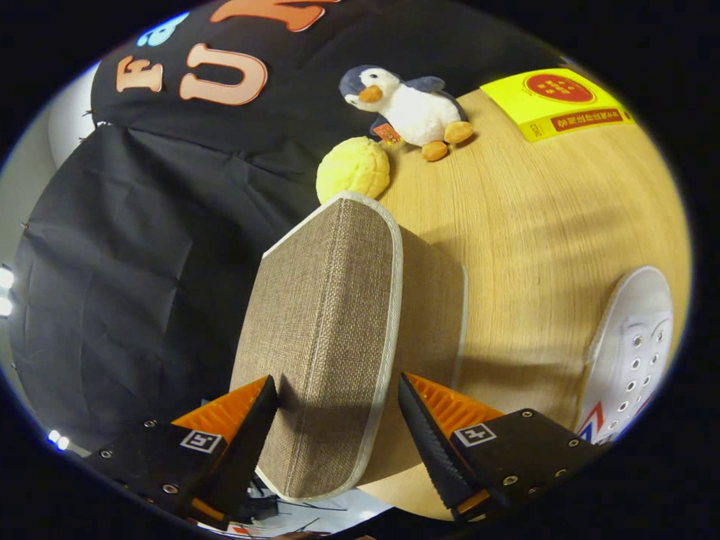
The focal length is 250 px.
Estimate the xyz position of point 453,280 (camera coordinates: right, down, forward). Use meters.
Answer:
(0.094, 0.012, 0.235)

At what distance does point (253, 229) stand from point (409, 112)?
816 mm

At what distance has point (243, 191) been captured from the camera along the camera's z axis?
2.854 feet

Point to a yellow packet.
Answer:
[555,101]

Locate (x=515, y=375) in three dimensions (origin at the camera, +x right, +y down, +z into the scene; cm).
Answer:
(14.6, 10.6, 17.2)

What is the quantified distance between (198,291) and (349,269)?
2.933 feet

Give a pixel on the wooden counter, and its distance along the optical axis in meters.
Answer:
(521, 247), 0.219 meters

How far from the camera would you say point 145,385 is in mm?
552

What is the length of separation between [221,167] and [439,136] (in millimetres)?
891

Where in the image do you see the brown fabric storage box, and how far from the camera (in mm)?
(423, 314), 191 mm

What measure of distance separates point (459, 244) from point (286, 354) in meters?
0.243

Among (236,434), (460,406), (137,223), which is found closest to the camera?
(236,434)

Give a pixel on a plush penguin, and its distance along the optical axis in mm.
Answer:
(408, 105), 295 mm

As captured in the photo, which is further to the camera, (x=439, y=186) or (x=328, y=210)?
(x=439, y=186)

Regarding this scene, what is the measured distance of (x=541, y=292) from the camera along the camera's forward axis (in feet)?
0.611

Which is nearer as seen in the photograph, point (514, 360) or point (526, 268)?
point (514, 360)

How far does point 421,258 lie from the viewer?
0.666 ft

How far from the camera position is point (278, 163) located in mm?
866

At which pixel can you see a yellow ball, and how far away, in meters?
[353, 168], 0.392 meters

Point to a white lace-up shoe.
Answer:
(630, 352)

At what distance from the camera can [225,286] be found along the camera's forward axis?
861 mm

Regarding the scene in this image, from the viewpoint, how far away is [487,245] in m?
0.254

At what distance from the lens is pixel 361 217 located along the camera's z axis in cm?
16.0
